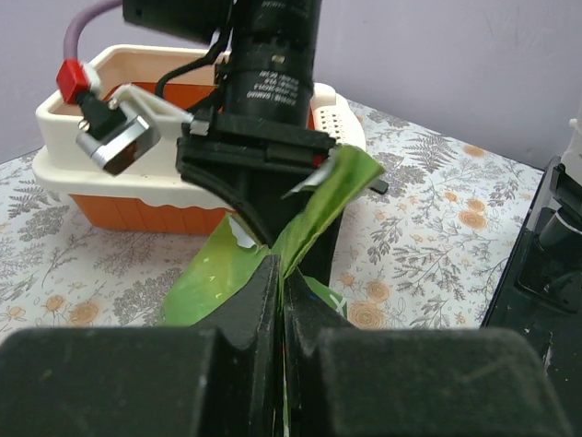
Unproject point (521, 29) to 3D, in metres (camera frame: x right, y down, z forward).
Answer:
(0.397, -0.325, 0.625)

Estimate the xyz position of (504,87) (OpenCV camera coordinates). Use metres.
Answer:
(0.401, -0.247, 0.683)

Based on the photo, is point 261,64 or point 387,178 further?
point 387,178

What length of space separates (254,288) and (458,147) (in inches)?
27.96

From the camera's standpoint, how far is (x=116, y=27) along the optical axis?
0.655m

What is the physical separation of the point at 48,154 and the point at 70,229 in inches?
4.72

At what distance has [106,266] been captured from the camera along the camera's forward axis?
1.416 feet

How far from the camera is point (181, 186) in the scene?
377 millimetres

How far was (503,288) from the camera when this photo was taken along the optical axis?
456mm

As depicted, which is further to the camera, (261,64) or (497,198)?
(497,198)

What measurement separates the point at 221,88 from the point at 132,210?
0.252 meters

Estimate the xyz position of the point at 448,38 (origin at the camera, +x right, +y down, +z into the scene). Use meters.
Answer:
(0.301, -0.346, 0.696)

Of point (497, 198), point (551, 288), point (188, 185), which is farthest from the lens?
point (497, 198)

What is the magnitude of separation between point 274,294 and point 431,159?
641mm

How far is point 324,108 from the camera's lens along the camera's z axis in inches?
21.62

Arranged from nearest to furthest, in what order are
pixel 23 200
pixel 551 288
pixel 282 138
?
1. pixel 282 138
2. pixel 551 288
3. pixel 23 200

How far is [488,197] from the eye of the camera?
1.951 ft

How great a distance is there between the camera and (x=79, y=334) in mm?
32

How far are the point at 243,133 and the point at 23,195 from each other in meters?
0.484

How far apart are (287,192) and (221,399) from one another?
0.184m

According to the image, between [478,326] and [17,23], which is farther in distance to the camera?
[17,23]

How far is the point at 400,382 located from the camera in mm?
31

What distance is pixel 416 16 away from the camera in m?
0.709
